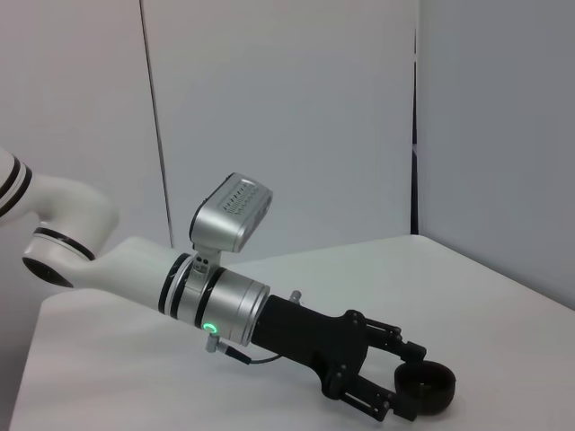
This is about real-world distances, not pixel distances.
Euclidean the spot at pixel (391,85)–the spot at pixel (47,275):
585 millimetres.
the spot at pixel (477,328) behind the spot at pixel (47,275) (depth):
135 millimetres.
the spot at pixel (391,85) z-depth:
854 millimetres.
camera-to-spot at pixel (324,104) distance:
827 millimetres.
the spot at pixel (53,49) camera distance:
685 millimetres.
